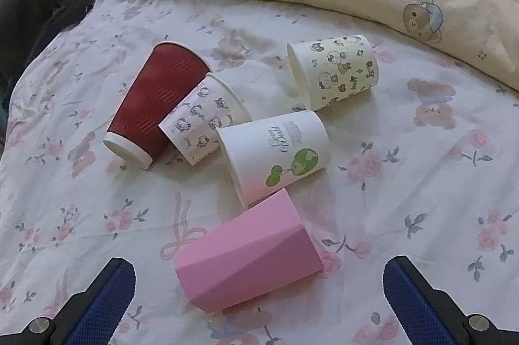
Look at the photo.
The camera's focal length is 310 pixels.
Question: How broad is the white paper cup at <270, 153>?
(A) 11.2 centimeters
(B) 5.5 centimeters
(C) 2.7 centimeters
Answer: B

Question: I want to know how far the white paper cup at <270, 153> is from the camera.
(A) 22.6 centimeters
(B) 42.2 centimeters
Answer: A

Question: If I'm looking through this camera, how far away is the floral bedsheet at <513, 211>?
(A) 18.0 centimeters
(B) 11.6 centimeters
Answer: A

